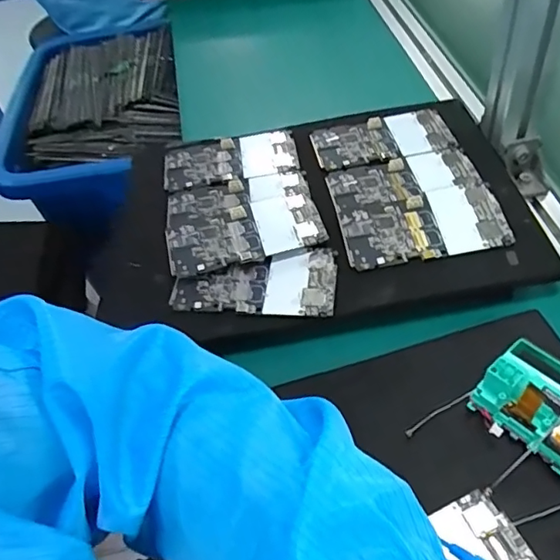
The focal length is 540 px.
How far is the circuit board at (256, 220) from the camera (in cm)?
47.7
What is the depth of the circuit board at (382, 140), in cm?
53.0
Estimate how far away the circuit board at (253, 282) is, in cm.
43.6
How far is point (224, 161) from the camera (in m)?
0.53
